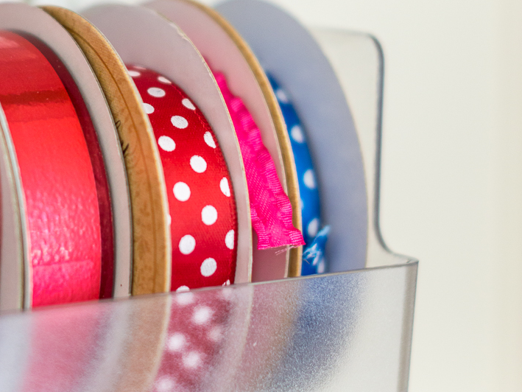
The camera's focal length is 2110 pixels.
Q1. How far back from the lens is the hot pink ribbon @ (260, 178), in m? Answer in JSON.
A1. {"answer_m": 0.480}

Q2. the depth at the red satin ribbon @ (51, 171), in m? Answer in JSON.
A2. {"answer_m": 0.453}

Q3. If I'm looking through this camera, how far away is the blue polka dot ribbon @ (305, 186), in m? Answer in JSON.
A3. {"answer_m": 0.508}

Q4. Guess how far the red polka dot ribbon @ (192, 185) is from the lens. [m] Answer in JSON.
A4. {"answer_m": 0.466}

